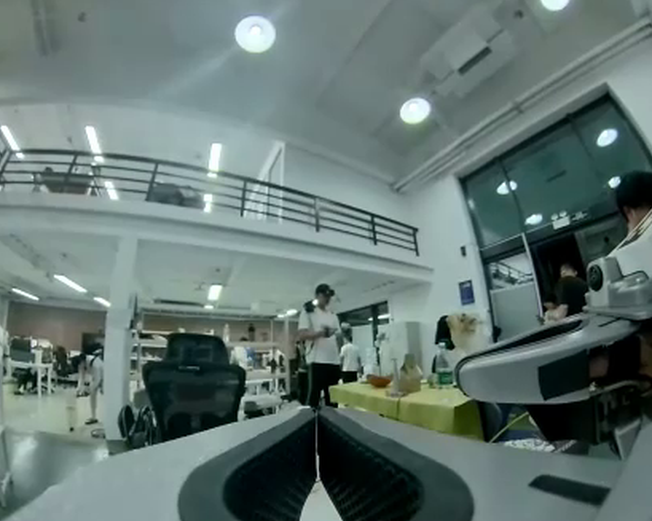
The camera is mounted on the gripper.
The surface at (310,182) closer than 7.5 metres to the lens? Yes.
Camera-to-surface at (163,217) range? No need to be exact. 2.6 metres.
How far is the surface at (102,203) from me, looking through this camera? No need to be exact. 2.3 metres.
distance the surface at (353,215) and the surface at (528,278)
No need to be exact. 3.5 metres.
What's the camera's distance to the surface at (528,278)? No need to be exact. 3.8 metres.
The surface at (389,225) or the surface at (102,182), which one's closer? The surface at (102,182).
